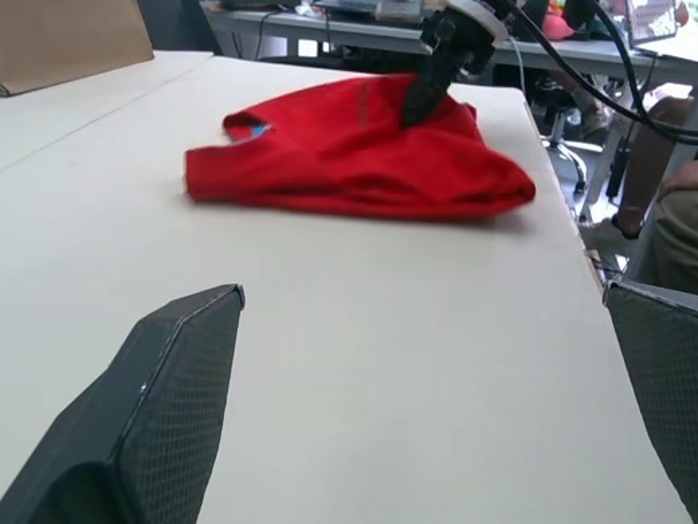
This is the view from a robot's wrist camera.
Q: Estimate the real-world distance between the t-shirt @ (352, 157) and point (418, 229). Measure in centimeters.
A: 8.7 cm
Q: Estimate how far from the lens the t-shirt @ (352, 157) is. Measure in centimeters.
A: 39.3 cm
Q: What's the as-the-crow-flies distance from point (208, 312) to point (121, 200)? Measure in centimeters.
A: 30.6 cm
